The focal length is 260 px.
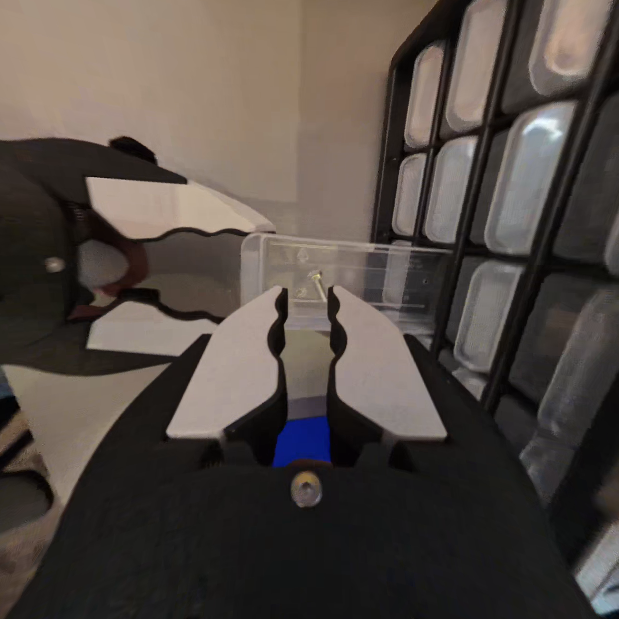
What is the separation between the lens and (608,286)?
8.2cm

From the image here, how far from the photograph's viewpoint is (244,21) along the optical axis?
0.18m

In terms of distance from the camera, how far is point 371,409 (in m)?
0.07

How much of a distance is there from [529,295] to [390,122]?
0.567ft

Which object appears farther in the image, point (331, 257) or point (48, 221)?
point (331, 257)

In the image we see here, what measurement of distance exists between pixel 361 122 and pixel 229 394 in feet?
0.80

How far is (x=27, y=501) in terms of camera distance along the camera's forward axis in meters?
0.29

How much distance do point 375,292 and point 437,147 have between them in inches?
4.04

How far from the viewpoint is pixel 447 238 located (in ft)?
0.52

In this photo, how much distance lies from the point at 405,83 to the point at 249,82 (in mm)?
119

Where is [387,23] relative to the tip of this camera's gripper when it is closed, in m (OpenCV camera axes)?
(0.060, -0.209, 0.056)

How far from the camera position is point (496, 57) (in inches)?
4.90

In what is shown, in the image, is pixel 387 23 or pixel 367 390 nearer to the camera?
pixel 367 390

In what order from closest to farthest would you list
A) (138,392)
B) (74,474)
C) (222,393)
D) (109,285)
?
(222,393) < (109,285) < (138,392) < (74,474)

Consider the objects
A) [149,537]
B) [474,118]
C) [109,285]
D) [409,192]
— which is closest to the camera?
[149,537]

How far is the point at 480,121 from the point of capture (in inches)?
5.31

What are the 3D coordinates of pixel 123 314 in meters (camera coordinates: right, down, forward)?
(-0.092, 0.003, 0.128)

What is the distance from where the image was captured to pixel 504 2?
0.12 m

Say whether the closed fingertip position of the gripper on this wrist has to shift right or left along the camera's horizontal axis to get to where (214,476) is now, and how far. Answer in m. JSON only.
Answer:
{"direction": "left", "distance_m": 0.018}

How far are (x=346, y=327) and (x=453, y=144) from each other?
12.7 centimetres

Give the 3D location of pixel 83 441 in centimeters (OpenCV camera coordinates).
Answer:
(-24.4, 14.3, 28.0)

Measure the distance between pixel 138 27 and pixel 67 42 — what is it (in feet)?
0.15

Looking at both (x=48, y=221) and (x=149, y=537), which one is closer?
(x=149, y=537)

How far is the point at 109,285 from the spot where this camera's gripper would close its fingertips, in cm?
12.3

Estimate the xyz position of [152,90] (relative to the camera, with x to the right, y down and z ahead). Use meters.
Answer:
(-0.115, -0.160, 0.190)

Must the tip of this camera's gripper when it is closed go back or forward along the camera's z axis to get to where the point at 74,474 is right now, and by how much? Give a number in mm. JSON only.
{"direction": "forward", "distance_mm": 150}

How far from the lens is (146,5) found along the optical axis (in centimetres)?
17.4
